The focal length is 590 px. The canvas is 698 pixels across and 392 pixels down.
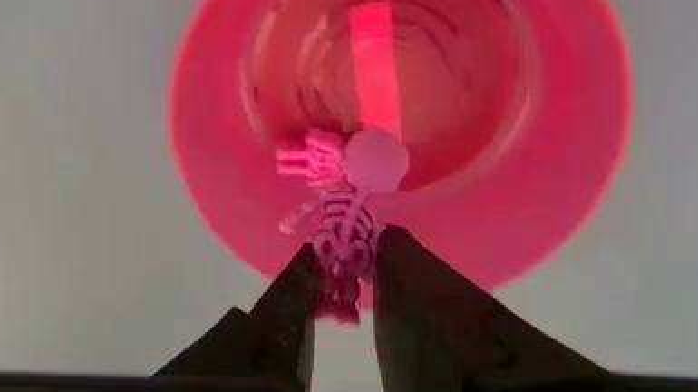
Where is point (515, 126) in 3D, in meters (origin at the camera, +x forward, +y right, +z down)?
(0.198, 0.053, -0.023)

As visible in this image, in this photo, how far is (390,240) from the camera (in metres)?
0.102

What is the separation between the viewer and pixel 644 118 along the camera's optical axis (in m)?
0.207

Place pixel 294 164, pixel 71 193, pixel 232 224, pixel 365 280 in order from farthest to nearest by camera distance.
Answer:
pixel 71 193
pixel 294 164
pixel 232 224
pixel 365 280

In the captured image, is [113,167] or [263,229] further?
[113,167]

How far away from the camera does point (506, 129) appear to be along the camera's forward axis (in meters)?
0.199

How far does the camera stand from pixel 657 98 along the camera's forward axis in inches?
8.02

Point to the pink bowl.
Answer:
(552,171)

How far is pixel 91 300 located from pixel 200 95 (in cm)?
13.5

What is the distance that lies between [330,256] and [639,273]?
0.595 ft

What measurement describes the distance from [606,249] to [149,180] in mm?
174

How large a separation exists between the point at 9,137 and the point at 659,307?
0.261 m

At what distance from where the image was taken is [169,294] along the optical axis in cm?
24.8

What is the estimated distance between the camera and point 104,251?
235 mm

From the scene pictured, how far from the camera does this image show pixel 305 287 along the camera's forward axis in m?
0.082

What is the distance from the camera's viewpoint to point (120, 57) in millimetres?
191

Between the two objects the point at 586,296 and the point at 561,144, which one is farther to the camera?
the point at 586,296

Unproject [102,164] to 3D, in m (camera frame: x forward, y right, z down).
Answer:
(0.213, -0.094, -0.012)
